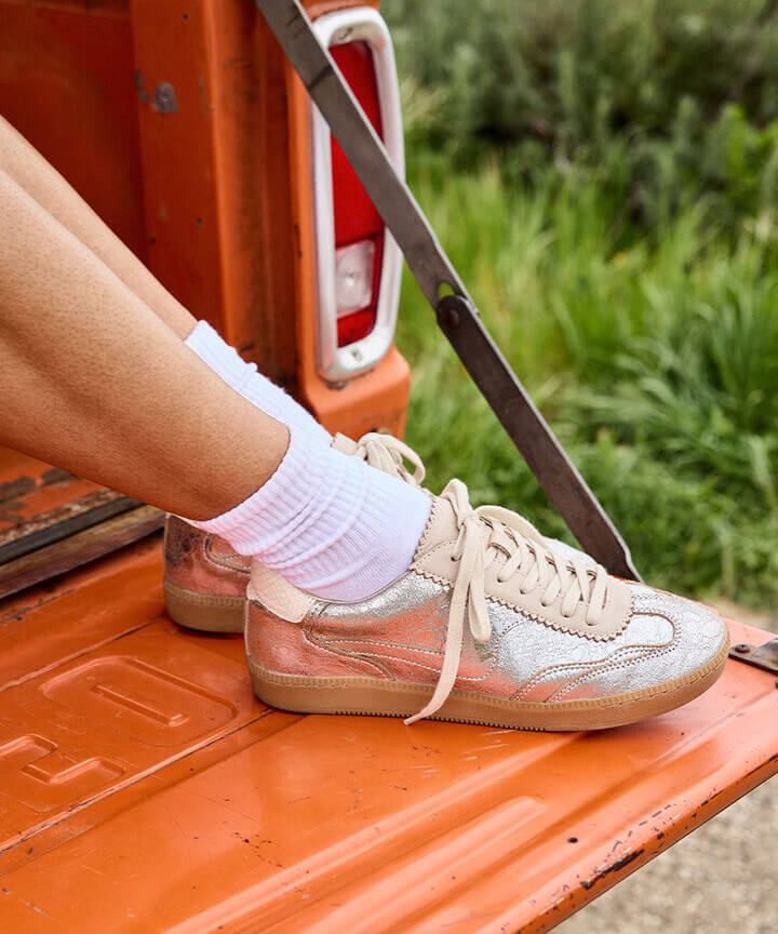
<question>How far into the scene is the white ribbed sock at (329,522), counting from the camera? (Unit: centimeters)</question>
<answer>100.5</answer>
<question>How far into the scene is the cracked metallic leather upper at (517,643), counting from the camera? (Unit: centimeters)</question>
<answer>103.7</answer>
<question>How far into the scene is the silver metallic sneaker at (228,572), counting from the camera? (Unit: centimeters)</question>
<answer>113.0</answer>
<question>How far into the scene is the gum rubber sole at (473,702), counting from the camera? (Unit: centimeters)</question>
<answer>104.1</answer>
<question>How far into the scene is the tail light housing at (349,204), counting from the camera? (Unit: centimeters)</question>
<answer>125.6</answer>
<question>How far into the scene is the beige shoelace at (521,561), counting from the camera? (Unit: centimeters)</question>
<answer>104.9</answer>
